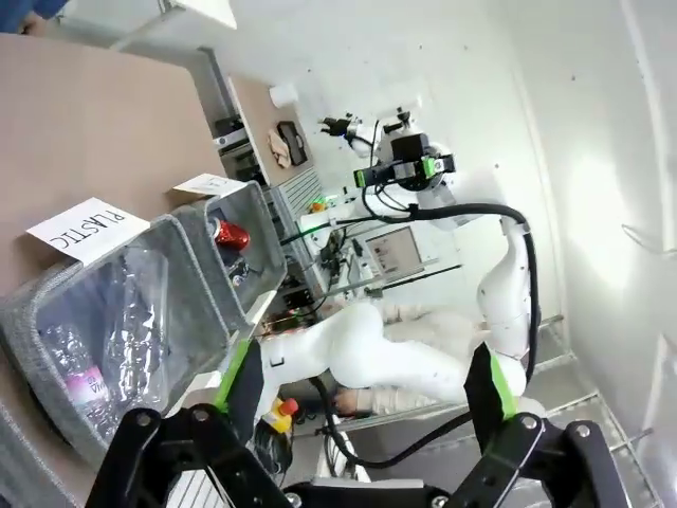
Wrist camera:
Prompt: For this image, is the red can seen at (230,234) less than 1.3 meters away from the camera?
Response: Yes.

Prompt: Estimate the true distance between the red can seen at (230,234) and the spot at pixel (614,205). (in m) Digits only.
Response: 2.61

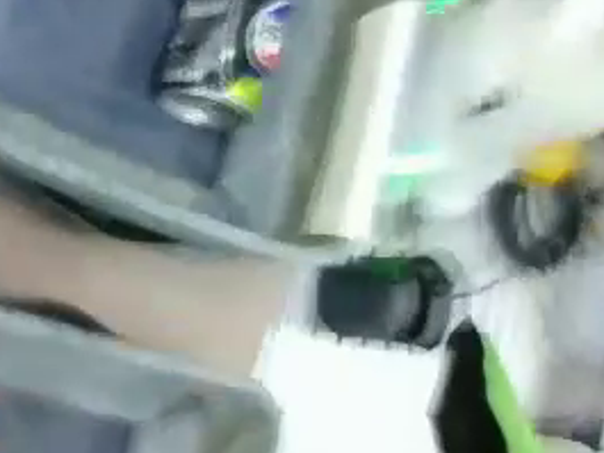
Prompt: For this image, is the basket seen at (83,192) less than 0.8 meters away from the camera?
Response: Yes.

Prompt: Estimate the true distance between the basket seen at (83,192) and the spot at pixel (26,322). (in m) Digits only.
Response: 0.06

